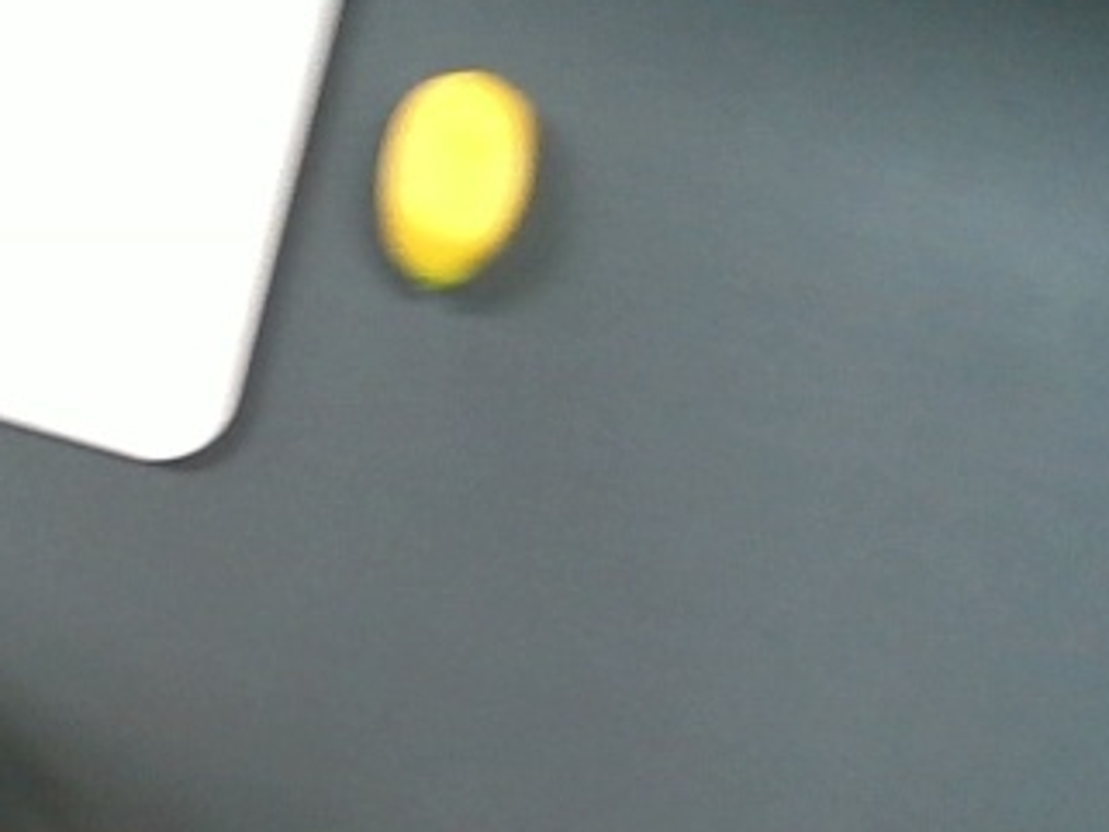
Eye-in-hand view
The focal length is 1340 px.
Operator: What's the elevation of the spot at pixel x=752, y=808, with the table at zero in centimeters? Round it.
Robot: 0 cm.
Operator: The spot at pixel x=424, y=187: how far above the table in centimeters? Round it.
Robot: 4 cm.
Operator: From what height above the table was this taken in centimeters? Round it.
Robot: 58 cm.
